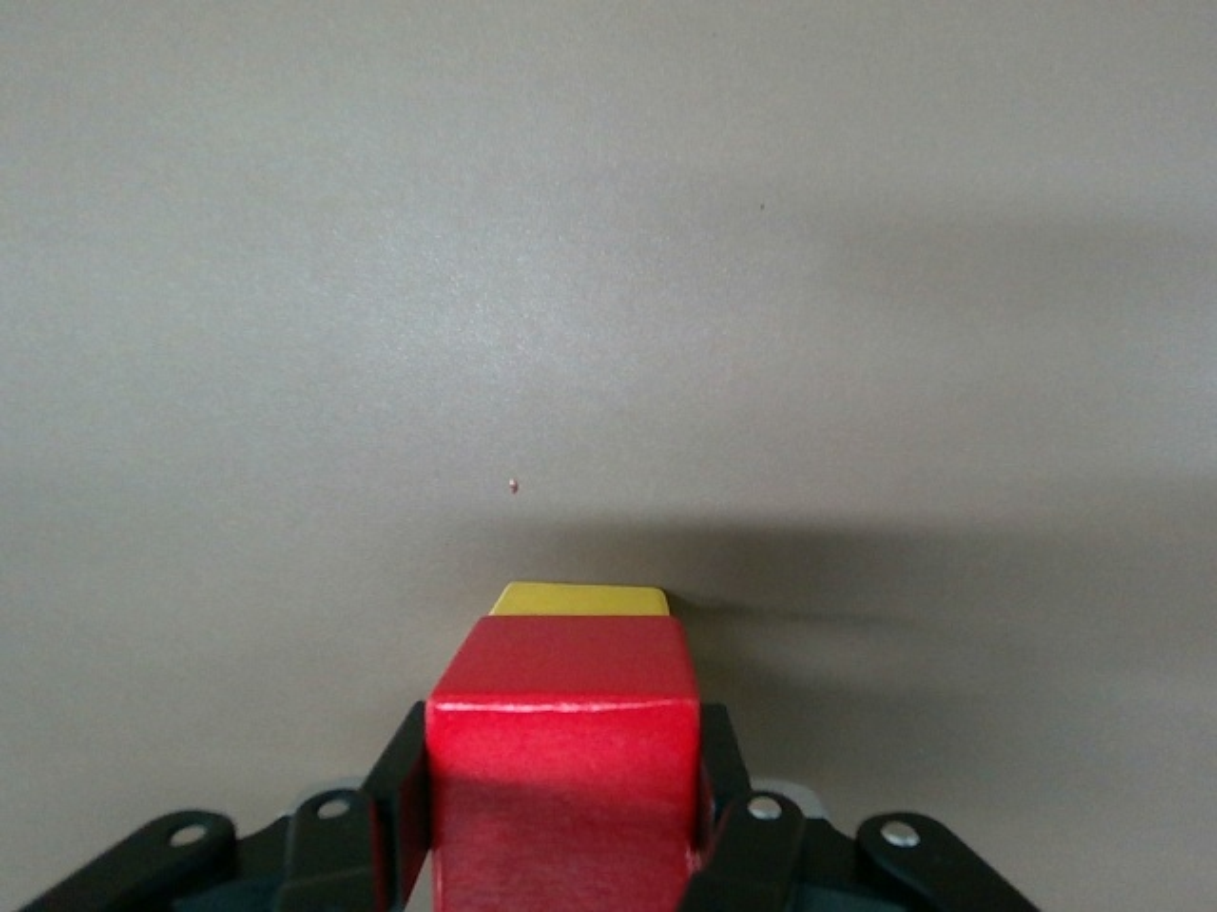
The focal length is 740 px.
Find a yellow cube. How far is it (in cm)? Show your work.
Location: (580, 599)
Opposite edges: (499, 599), (666, 599)
Apparent span = 666 - 499 = 167 px
Actual span ~ 4.9 cm
Distance = focal length * actual span / apparent span = 740 * 4.9 / 167 = 21.7 cm
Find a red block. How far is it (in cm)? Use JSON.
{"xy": [560, 762], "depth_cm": 14.1}
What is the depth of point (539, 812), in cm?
14.2
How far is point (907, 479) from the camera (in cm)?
22.9
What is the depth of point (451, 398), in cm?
22.7
